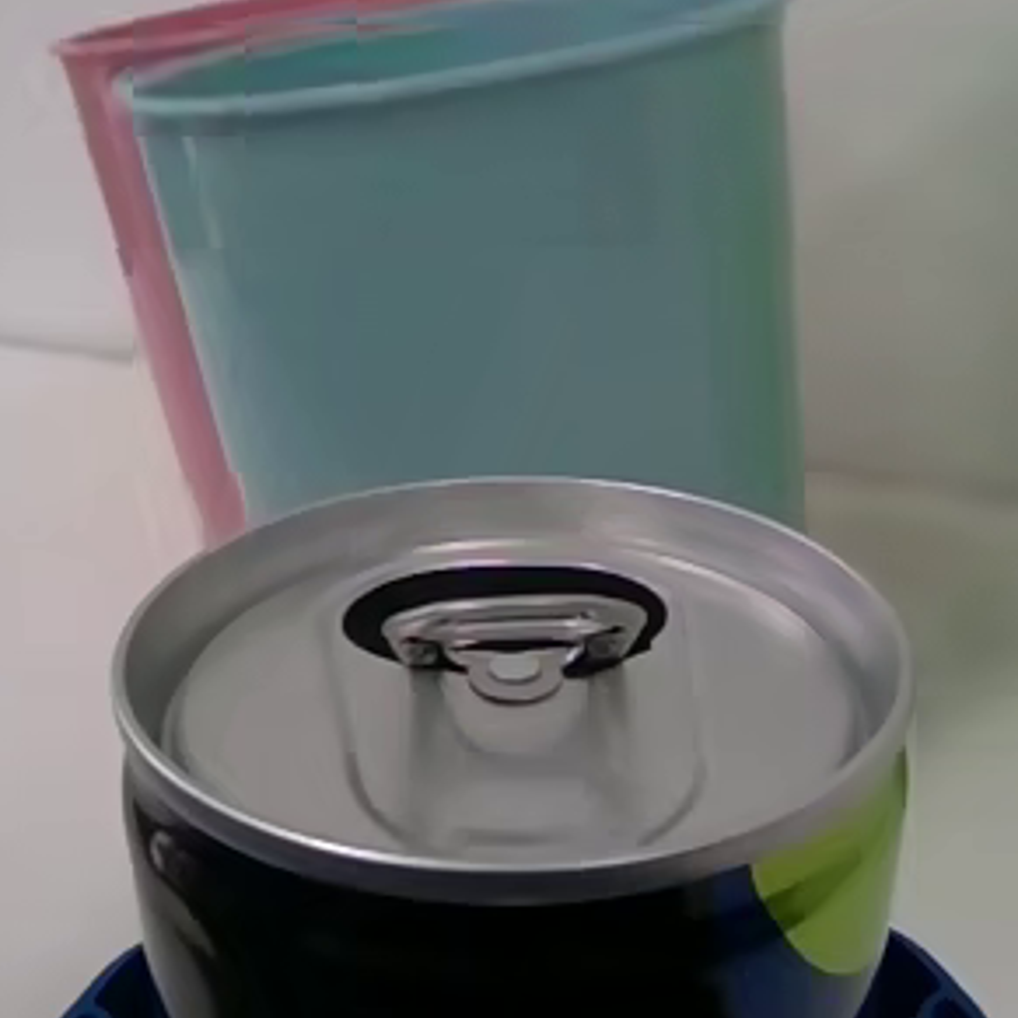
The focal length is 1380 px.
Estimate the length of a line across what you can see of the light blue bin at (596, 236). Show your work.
Actual size: about 14.3 cm
Edge pixels: (175, 269), (790, 250)
Apparent size = sqrt((790 - 175)^2 + (269 - 250)^2) = 615 px
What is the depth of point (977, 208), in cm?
50.9
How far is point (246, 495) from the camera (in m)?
0.34
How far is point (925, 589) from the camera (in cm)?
49.2
